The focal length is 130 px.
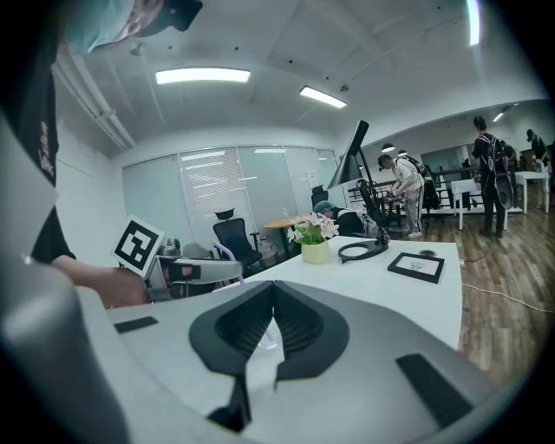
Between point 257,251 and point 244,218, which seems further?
point 244,218

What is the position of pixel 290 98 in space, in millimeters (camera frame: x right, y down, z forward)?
(325, -2966, 2521)

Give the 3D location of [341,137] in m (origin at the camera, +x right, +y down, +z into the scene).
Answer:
(2.010, -2.568, 3.461)

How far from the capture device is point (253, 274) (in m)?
1.958

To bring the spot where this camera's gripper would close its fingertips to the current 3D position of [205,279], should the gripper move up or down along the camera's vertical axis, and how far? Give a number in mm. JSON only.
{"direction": "down", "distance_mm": 34}

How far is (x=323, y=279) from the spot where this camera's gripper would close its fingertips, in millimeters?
350

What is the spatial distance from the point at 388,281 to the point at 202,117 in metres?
3.362

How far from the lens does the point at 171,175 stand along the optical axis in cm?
186.2

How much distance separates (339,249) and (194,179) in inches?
96.55

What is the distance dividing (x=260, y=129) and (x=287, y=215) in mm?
2144

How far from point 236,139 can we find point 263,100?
4.242 feet

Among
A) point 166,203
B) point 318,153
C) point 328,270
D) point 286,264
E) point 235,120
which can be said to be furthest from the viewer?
point 318,153

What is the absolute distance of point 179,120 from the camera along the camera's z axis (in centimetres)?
183.2

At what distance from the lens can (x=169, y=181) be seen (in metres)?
1.851

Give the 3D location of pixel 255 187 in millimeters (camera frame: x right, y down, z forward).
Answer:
(-426, -637, 2550)

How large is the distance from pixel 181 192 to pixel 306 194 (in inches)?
103.48

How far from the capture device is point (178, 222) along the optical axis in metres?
1.911

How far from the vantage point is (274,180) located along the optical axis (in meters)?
2.739

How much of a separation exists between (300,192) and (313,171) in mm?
791

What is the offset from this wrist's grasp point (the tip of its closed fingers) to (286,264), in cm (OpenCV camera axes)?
(5.1, 14.6, 46.1)

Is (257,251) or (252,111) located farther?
(252,111)

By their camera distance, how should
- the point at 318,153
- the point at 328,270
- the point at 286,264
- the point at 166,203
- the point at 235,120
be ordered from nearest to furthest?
the point at 328,270 < the point at 286,264 < the point at 166,203 < the point at 235,120 < the point at 318,153

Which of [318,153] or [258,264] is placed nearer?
[258,264]

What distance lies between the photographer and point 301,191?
9.979ft

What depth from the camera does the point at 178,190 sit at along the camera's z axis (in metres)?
1.923

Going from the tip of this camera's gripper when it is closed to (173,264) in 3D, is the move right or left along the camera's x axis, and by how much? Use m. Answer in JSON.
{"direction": "left", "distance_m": 0.134}

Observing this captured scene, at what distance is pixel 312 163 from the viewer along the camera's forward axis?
3.259 meters
